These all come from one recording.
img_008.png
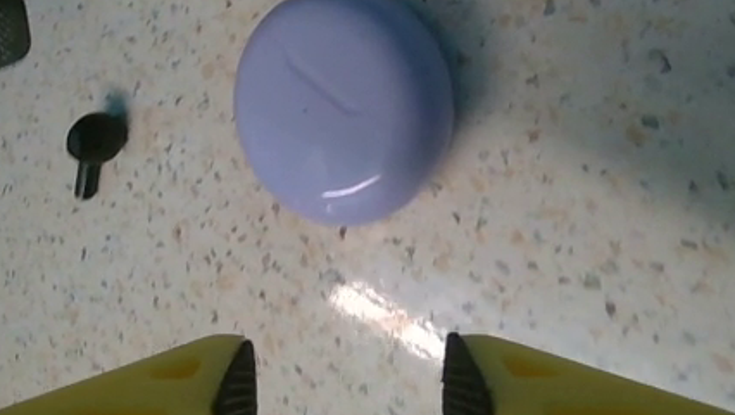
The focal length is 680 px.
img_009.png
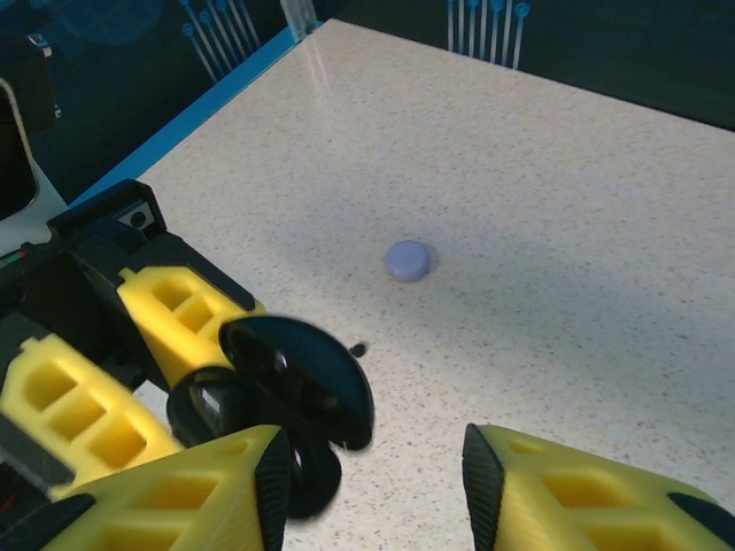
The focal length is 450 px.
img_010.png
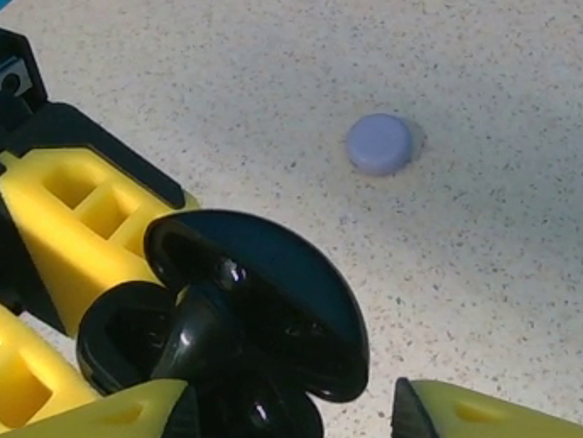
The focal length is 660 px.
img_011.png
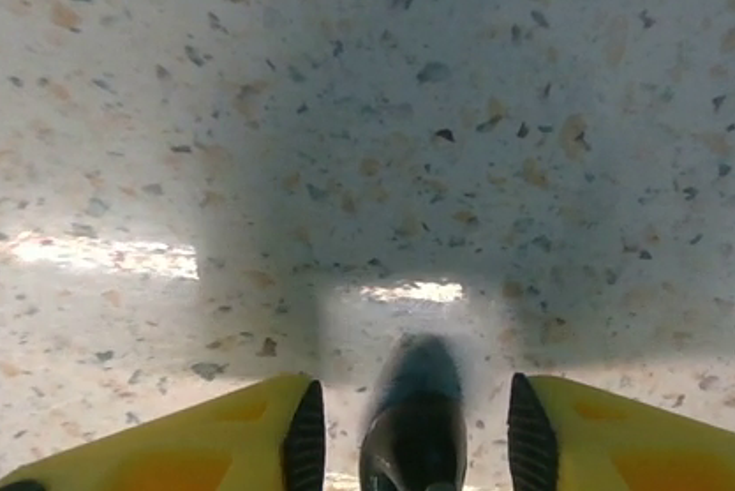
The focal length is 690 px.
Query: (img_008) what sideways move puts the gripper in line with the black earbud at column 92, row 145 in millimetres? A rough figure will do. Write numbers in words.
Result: left by seventy-two millimetres
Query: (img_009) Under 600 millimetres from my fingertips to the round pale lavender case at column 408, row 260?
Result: yes
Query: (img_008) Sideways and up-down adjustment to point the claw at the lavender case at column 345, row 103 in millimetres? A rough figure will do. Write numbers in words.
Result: left by zero millimetres, then up by eighteen millimetres
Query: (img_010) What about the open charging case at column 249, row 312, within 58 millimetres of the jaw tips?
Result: yes
